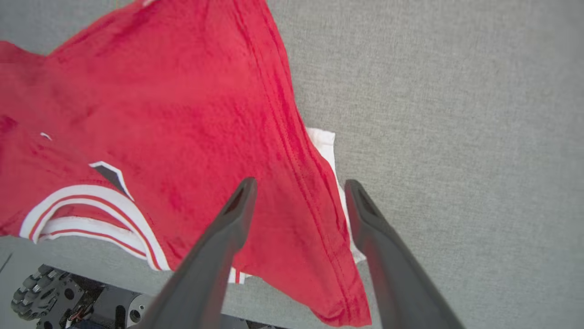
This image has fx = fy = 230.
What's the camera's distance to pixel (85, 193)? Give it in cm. roughly 18.1 centimeters
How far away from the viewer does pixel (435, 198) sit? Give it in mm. roughly 175 millimeters
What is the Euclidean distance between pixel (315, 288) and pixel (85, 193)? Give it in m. roughly 0.204 meters
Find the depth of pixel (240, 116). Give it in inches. roughly 6.6 inches
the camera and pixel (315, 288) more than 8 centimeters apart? yes
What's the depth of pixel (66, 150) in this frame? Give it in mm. roughly 175 millimeters
